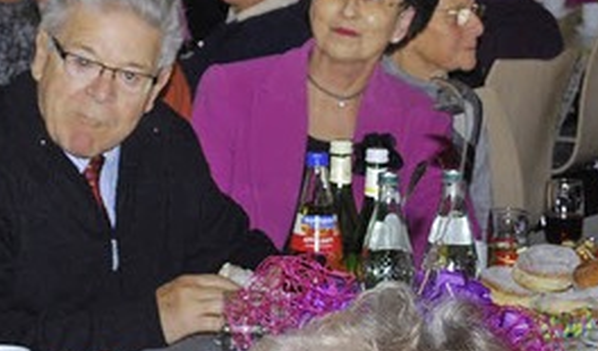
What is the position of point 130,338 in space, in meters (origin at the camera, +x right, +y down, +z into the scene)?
(-0.28, 0.27, 3.68)

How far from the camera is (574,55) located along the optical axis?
6.78 m

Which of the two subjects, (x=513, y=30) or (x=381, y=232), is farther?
(x=513, y=30)

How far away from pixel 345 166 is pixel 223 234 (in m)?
0.30

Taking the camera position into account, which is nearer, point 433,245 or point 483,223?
point 433,245

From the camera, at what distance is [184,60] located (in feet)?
19.6

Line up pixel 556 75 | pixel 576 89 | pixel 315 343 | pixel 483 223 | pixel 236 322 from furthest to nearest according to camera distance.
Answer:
1. pixel 576 89
2. pixel 556 75
3. pixel 483 223
4. pixel 236 322
5. pixel 315 343

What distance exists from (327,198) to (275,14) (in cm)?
162

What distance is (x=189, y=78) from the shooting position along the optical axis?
579 cm

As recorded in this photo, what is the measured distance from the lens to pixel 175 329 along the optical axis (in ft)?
12.1

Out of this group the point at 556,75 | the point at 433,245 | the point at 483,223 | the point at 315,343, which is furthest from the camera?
the point at 556,75

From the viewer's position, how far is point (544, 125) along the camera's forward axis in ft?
22.0

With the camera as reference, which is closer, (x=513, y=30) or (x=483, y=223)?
(x=483, y=223)

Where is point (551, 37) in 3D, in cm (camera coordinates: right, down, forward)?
(83, -45, 737)

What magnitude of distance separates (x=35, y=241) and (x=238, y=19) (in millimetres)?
2192

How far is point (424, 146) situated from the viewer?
481 cm

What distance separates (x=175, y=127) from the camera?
418 centimetres

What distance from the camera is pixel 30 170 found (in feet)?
12.5

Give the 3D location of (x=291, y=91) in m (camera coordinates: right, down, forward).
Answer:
(-0.02, -0.18, 4.75)

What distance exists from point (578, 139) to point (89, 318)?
419cm

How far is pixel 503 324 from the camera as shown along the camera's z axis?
2.52 meters

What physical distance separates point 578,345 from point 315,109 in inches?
44.8

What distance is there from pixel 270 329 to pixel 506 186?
2.20 metres
